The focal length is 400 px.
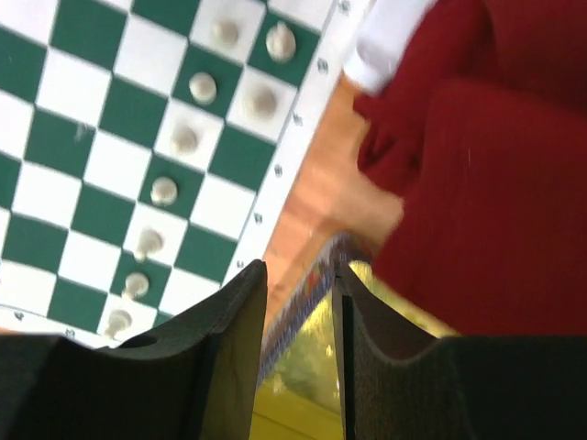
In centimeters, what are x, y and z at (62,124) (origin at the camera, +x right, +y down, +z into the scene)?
(-14.7, -6.1, 25.7)

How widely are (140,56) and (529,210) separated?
23.1 cm

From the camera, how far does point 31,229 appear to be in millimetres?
278

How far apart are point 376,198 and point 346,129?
0.174 ft

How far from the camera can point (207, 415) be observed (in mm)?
68

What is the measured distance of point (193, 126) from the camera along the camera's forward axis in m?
0.259

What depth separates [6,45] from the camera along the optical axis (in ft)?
0.797

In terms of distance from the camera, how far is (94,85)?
25.1 cm

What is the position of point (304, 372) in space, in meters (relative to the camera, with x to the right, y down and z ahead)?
(0.010, 0.122, 0.315)

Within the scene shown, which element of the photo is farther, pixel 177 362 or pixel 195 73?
pixel 195 73

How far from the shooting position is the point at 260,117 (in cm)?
25.8

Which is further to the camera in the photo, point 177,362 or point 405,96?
point 405,96

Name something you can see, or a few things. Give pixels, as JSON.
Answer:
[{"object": "red garment", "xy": [571, 183]}]

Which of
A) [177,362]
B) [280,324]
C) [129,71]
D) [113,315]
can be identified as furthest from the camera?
[113,315]

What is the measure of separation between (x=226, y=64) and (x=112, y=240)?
14.4 centimetres

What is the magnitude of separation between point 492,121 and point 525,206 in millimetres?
31

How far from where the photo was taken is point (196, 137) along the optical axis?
0.857 ft

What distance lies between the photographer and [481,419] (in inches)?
1.12
